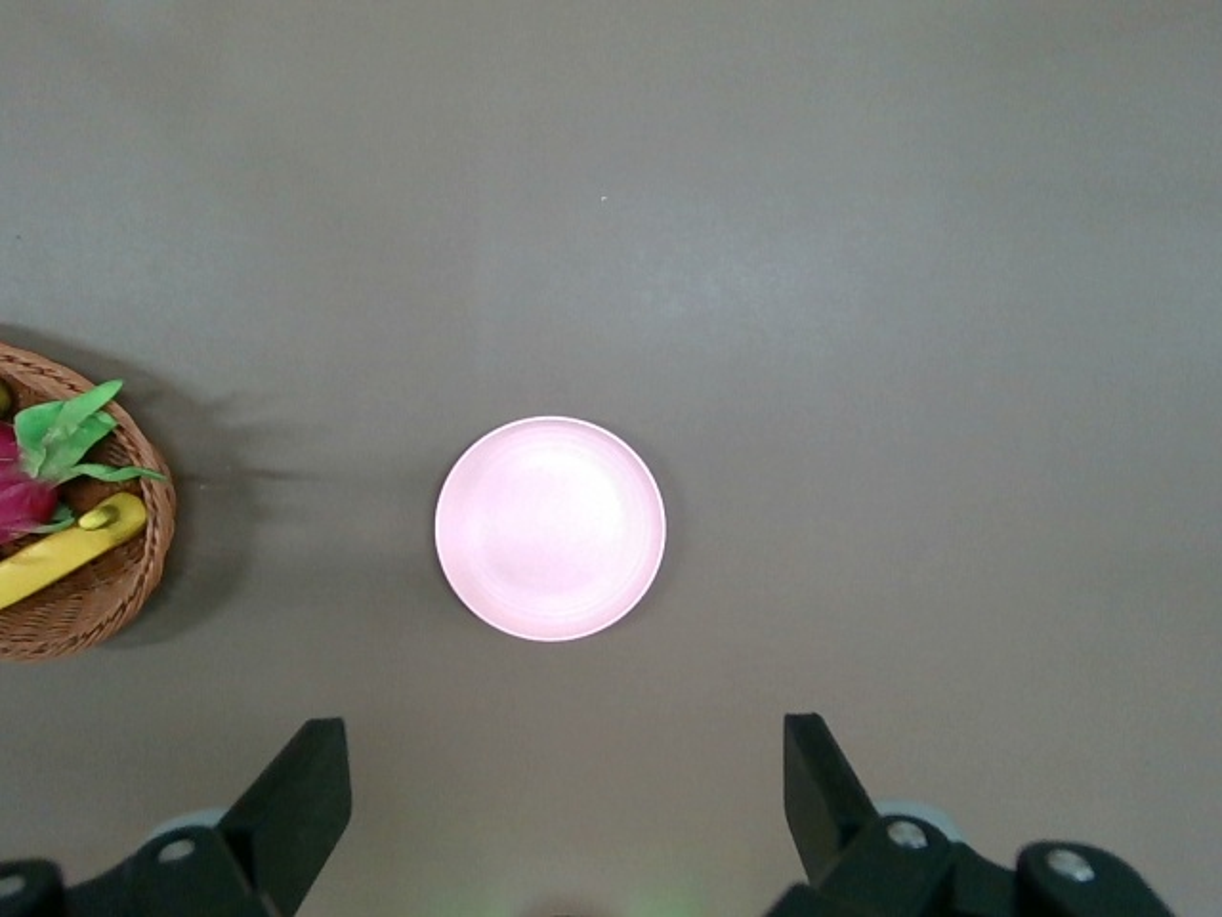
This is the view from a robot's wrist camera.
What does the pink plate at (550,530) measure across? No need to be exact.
about 20 cm
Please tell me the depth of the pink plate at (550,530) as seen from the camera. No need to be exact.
about 65 cm
